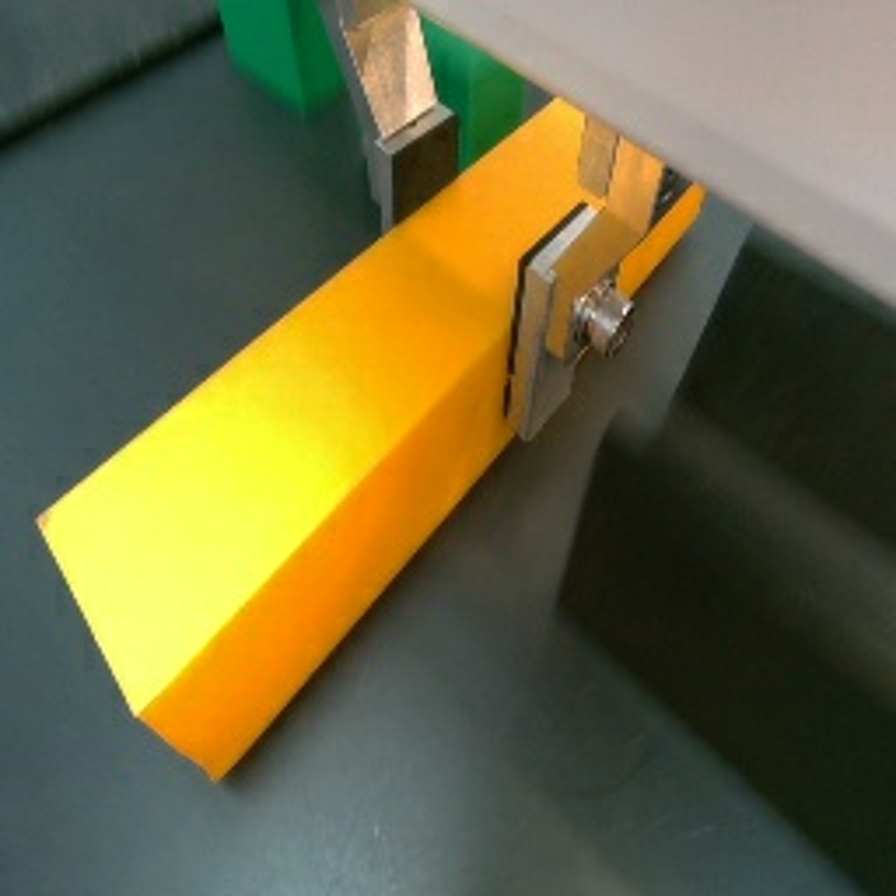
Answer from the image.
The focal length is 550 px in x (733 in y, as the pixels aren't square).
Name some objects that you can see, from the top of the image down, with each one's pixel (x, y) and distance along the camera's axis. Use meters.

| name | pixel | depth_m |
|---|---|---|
| green block | [285, 47] | 0.237 |
| green block | [488, 99] | 0.181 |

